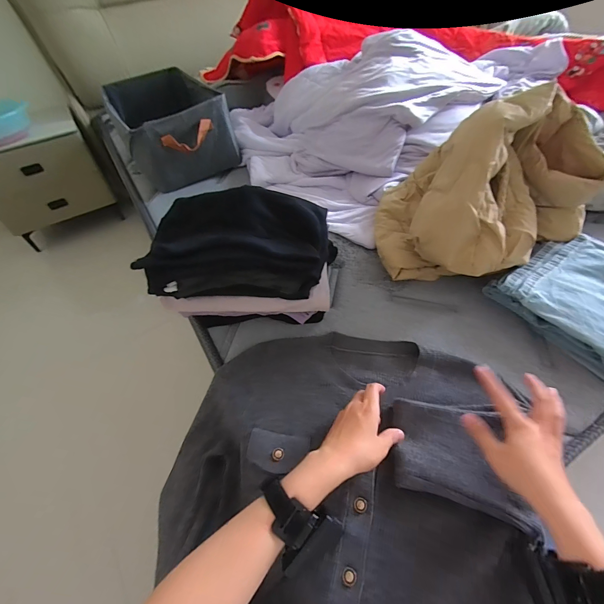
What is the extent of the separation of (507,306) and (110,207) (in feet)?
6.008

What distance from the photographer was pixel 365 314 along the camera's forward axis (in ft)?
1.957

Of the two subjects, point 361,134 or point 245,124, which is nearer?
point 361,134

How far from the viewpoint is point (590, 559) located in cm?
26.2

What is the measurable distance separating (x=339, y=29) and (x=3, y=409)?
1.906 meters

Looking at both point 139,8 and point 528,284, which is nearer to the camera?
point 528,284

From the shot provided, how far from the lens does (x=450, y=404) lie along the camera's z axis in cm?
46.6

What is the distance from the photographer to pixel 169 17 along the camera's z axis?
1.515m

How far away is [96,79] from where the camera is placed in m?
1.384

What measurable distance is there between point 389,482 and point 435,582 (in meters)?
0.105

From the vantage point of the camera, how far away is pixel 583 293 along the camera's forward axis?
52.3 centimetres

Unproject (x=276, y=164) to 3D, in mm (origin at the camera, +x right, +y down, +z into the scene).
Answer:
(-77, -409, 930)

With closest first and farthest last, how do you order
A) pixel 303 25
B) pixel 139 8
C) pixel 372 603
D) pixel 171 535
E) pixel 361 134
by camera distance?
1. pixel 372 603
2. pixel 171 535
3. pixel 361 134
4. pixel 303 25
5. pixel 139 8

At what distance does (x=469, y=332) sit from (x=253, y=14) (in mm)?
1316

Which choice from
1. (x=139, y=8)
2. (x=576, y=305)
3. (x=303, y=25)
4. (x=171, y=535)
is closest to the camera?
(x=171, y=535)

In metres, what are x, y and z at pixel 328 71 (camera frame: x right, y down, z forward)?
(0.082, -0.715, 0.971)

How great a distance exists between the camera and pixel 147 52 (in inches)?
58.12

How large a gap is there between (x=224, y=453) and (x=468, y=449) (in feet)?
1.122

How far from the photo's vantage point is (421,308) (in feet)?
1.988

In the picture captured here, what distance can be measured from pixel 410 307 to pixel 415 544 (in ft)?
1.222

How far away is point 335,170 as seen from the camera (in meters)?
0.878

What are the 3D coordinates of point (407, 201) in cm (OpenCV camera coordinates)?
(23.9, -22.9, 71.2)

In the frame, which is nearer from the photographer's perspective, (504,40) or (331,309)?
(331,309)
